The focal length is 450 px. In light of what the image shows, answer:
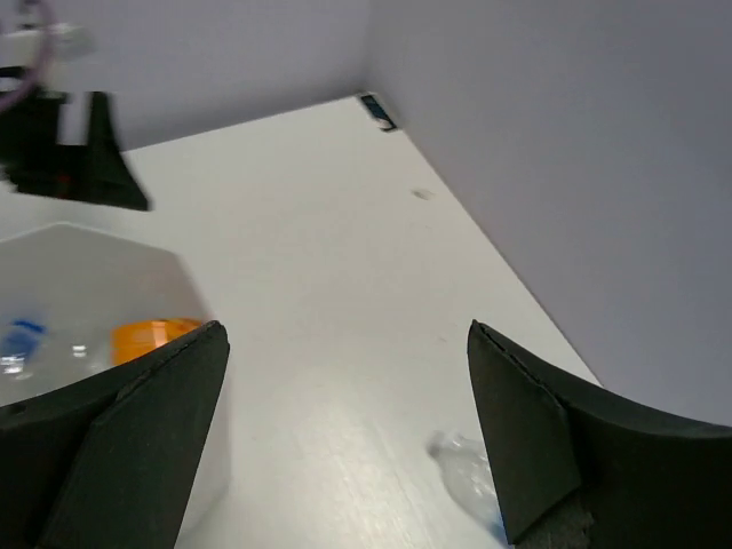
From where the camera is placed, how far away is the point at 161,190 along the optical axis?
691 millimetres

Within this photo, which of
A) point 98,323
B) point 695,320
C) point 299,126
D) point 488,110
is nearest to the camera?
point 98,323

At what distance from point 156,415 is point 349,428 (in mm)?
465

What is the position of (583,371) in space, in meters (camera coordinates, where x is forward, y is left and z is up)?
(0.618, -0.302, -0.125)

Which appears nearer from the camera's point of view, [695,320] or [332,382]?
[695,320]

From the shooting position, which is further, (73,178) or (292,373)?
(292,373)

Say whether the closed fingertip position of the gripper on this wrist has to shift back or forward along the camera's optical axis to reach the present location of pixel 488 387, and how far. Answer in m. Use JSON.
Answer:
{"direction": "back", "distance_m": 0.025}

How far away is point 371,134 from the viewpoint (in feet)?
2.676

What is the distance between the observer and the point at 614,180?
1.611 ft

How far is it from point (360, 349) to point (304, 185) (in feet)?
0.974

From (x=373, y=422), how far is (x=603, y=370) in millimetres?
320

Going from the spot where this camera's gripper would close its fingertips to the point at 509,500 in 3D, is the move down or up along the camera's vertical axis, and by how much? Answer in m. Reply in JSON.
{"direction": "down", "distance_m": 0.036}

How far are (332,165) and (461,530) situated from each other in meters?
0.569

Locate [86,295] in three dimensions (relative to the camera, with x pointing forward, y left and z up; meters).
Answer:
(0.355, 0.224, -0.011)

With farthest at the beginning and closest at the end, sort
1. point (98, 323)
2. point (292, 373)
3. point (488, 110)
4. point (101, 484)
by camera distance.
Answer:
1. point (488, 110)
2. point (292, 373)
3. point (98, 323)
4. point (101, 484)

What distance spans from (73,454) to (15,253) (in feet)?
1.009

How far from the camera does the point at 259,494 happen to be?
0.490 m

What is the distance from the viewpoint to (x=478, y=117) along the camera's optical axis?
64.6cm

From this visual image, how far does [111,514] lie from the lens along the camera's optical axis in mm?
82

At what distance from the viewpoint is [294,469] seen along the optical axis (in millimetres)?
508

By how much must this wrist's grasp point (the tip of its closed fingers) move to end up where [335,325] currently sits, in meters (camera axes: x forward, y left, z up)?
(0.459, 0.035, -0.043)

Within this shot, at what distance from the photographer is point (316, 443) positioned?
52.6cm

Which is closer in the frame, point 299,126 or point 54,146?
point 54,146

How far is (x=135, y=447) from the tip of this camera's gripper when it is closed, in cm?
7.4

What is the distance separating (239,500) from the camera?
484 mm

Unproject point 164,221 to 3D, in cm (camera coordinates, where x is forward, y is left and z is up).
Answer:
(66.1, 30.0, 8.9)
